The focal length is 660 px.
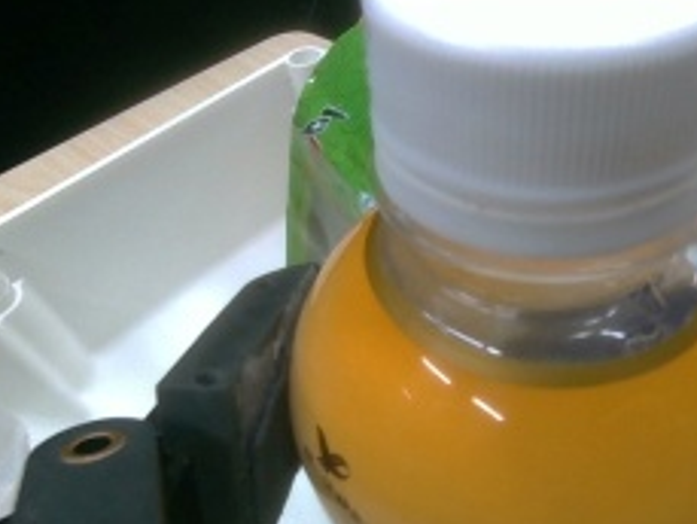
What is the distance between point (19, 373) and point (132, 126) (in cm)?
24.5

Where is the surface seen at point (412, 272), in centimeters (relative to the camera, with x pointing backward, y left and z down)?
(-6.8, -0.7, 0.1)

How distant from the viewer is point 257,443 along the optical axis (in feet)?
0.25

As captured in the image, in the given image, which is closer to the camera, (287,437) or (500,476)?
(500,476)

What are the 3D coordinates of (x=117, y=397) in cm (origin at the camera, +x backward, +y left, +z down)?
(-30.6, 9.8, 5.9)

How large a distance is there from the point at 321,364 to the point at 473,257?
0.03m

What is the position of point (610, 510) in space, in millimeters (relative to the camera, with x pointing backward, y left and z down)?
(-60, -25, 24)

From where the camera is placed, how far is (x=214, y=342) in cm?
8.2

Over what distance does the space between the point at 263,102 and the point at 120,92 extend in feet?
3.51

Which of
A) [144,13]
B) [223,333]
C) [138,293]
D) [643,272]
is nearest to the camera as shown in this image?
[643,272]

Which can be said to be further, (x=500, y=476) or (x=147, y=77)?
(x=147, y=77)

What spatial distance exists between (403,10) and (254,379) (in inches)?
1.74

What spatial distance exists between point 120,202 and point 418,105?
0.889 feet

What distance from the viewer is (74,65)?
1.24m

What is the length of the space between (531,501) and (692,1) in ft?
0.15

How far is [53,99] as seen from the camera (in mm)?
1243

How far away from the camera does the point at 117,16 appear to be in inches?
48.83

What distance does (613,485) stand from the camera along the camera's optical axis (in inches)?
2.37

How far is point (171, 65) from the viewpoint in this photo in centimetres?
134.3

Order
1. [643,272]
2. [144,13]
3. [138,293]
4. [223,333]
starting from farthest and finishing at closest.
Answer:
[144,13], [138,293], [223,333], [643,272]

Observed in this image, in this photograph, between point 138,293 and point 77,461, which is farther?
point 138,293

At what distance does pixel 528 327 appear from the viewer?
62mm

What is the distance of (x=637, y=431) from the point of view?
0.06 meters
